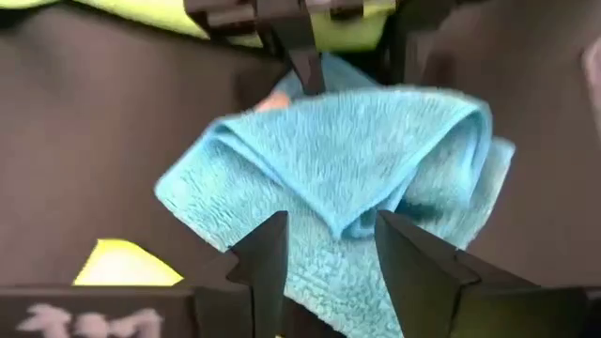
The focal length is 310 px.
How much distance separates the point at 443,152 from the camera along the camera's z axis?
0.164 meters

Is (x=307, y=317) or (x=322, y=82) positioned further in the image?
(x=322, y=82)

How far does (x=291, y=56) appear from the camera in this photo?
7.46 inches

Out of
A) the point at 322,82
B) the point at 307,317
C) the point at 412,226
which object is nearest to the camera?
the point at 412,226

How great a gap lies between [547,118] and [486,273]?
180mm

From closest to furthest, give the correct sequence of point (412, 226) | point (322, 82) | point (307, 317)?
1. point (412, 226)
2. point (307, 317)
3. point (322, 82)

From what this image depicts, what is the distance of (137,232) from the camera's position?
18.0 cm

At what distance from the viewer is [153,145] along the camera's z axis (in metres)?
0.203

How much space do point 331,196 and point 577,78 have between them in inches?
7.25

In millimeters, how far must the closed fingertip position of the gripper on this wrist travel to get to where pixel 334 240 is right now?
63

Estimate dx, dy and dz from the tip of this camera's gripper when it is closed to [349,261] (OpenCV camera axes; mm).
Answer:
(15, 31, 54)

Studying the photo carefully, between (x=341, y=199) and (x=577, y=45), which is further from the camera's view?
(x=577, y=45)

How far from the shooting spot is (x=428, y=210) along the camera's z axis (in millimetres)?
167

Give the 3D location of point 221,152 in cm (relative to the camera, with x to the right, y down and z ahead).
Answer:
(-4.9, -1.0, 18.5)

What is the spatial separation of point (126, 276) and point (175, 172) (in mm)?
64

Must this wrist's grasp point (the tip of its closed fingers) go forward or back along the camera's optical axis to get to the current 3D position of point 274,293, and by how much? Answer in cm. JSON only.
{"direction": "back", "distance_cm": 3.0}

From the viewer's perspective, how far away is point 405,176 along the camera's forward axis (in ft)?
0.514

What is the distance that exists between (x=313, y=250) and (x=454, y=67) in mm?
158

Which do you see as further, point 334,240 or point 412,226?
point 334,240

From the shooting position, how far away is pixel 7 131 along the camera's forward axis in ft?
0.709

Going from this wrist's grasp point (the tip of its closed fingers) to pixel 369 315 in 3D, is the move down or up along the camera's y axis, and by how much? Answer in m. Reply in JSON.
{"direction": "down", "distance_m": 0.056}

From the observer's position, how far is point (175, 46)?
23.6 cm

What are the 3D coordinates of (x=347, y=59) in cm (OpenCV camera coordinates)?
(3.3, -7.9, 21.8)

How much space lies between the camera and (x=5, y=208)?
193 mm

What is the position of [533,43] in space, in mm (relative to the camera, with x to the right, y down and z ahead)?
(163, -88, 211)

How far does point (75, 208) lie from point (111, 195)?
23 millimetres

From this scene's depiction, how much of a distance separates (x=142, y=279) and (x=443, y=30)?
0.259m
